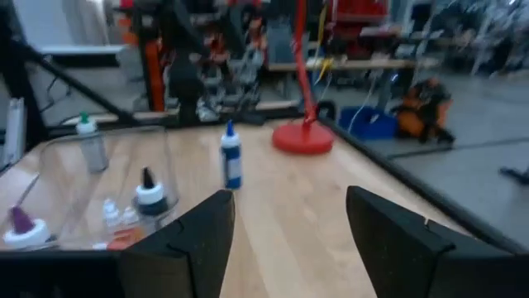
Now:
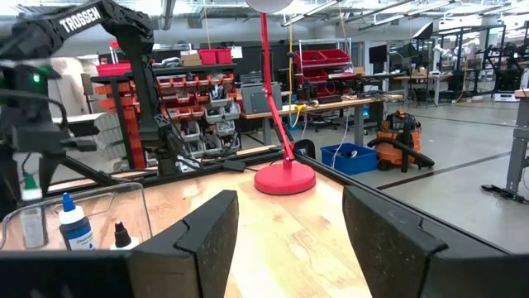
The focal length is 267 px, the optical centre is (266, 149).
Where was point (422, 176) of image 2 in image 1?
[440, 150]
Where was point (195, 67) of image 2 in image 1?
[222, 6]
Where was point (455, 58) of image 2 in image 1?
[507, 25]
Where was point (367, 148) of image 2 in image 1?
[388, 114]
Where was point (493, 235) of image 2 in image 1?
[498, 217]
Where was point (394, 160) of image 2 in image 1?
[414, 130]
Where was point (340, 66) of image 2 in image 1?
[376, 19]
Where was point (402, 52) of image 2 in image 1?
[449, 11]
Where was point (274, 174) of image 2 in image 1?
[293, 134]
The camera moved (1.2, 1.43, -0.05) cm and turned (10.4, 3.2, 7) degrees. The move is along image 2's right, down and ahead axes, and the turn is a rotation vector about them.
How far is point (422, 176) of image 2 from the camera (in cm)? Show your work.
Same point in image 1: (440, 150)
Lens distortion: small
With the camera's turn undone = (440, 150) rotated by (-10.4, -3.2, -7) degrees = (423, 178)
Shift in y = 178 - 176 = 2 px, too small to triangulate
Depth by eye: about 258.0 cm
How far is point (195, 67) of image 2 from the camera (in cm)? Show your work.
Same point in image 1: (222, 6)
Lens distortion: small
With the camera's turn undone = (222, 6) rotated by (-10.4, -3.2, -7) degrees = (197, 69)
Shift in x = 197 - 195 = 2 px, too small to triangulate
Depth by eye: about 221.5 cm
